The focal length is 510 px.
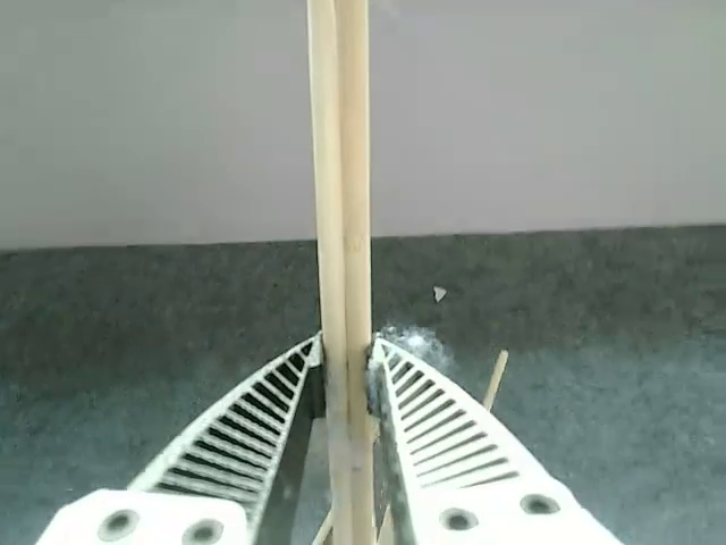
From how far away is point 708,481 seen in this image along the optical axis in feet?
1.115

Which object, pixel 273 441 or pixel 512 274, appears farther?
pixel 512 274

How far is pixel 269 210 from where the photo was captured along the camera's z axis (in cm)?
51.8

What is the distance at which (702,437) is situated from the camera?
358mm

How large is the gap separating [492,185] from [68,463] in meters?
0.422

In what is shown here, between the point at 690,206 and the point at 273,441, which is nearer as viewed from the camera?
the point at 273,441

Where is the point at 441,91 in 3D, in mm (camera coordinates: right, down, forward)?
(73, -149, 443)

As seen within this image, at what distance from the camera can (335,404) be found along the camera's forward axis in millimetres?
131

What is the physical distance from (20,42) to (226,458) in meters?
0.477

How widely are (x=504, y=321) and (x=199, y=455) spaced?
0.357 metres

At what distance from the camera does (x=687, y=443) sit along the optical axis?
356 millimetres

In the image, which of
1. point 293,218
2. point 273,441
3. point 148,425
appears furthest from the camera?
point 293,218

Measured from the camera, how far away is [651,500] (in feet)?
1.088

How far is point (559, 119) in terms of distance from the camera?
459 millimetres

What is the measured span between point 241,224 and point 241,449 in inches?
17.82

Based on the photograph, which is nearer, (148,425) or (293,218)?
(148,425)

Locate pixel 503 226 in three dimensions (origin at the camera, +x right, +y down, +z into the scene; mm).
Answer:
(153, -41, 537)

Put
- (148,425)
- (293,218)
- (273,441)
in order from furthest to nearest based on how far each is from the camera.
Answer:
(293,218) > (148,425) > (273,441)

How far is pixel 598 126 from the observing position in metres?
0.463

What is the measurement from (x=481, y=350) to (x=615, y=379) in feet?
0.321

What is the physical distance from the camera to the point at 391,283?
438mm

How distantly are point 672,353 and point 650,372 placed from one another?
1.11 inches

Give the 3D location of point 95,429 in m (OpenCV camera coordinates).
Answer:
(-0.189, 0.119, 0.376)
